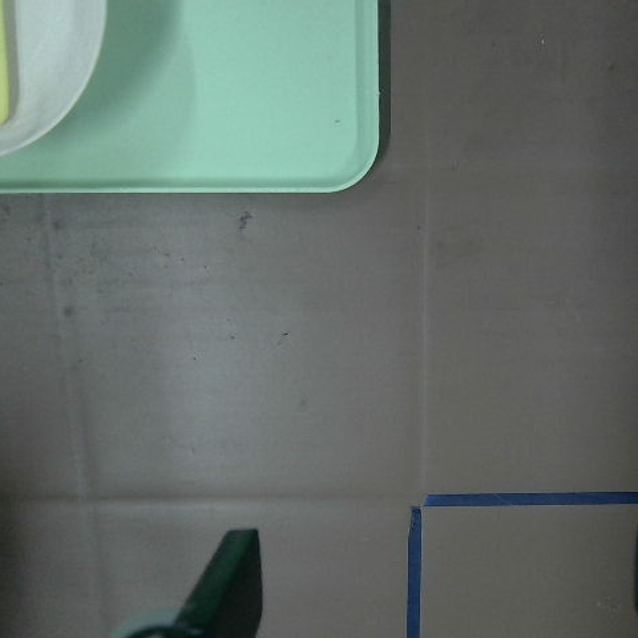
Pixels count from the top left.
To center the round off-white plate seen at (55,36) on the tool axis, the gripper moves 0.22 meters to the left and 0.21 meters up.
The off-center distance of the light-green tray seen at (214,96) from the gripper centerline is 0.13 meters to the left.
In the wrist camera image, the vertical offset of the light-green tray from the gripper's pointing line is 0.17 meters up.
